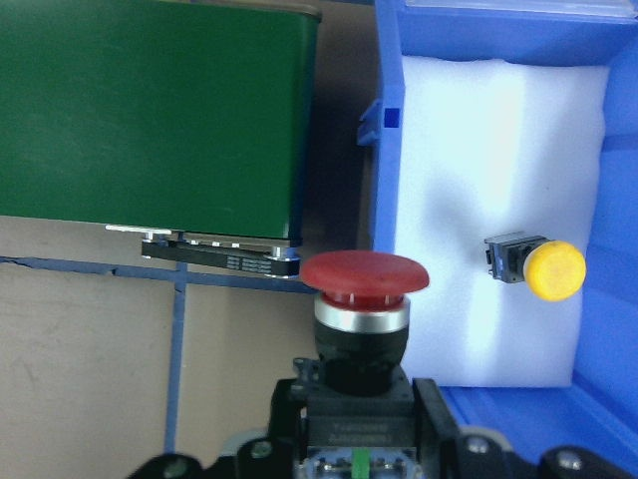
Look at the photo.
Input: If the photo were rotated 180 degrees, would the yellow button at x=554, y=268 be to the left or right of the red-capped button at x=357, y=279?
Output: left
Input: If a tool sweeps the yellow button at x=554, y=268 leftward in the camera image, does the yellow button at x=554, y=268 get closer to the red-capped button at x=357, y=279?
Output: yes
